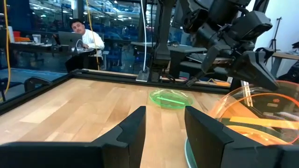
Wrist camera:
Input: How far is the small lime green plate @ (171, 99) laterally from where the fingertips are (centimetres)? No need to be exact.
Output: right: 6 centimetres
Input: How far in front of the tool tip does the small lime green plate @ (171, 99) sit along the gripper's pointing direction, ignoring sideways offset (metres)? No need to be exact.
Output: 0.41 metres
